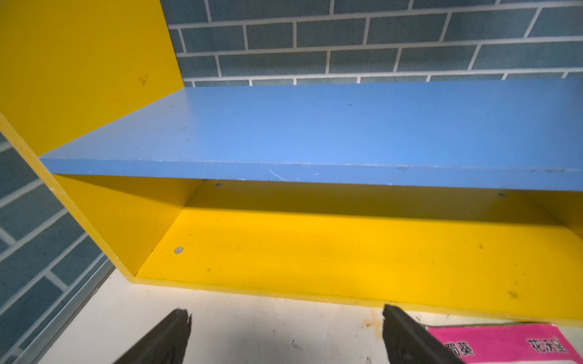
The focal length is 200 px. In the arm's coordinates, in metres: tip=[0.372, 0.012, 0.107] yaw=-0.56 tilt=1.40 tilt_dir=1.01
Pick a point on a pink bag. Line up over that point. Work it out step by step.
Pink bag: at (504, 343)
Spot straight below the gripper: below the image
Gap right in the image ~ 0.174 m
Gap up in the image ~ 0.018 m
Image right, in the arm's axes = (cos(yaw), sin(yaw)) = (cos(-0.56), sin(-0.56)) = (0.847, -0.531)
Image up, in the arm's axes = (-sin(yaw), cos(yaw)) = (0.531, 0.847)
Move = gap right * image right + gap up * image up = 0.174 * (0.847, -0.531) + 0.018 * (0.531, 0.847) = (0.157, -0.077) m
New position = tip + move = (0.372, 0.012) + (0.157, -0.077) = (0.529, -0.065) m
Distance to move = sqrt(0.157**2 + (-0.077)**2) = 0.175 m
Lined up to begin with (within 0.02 m)? 0.175 >= 0.02, so no
